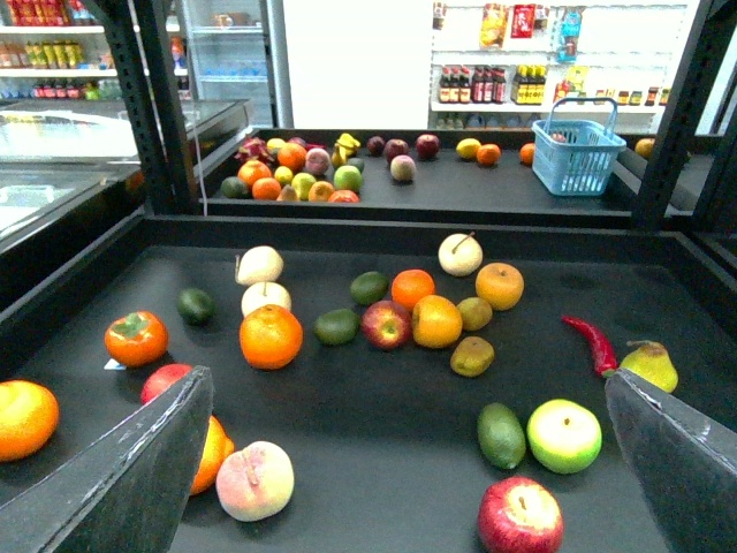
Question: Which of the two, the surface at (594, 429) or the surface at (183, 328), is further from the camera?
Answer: The surface at (183, 328).

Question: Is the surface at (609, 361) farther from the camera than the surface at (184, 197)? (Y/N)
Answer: N.

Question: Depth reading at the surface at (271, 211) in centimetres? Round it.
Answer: 122 cm.

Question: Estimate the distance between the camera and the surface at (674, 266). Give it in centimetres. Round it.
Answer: 103 cm.

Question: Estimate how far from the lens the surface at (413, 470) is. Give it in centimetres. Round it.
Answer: 57 cm.

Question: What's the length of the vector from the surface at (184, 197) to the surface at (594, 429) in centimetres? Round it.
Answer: 97 cm.

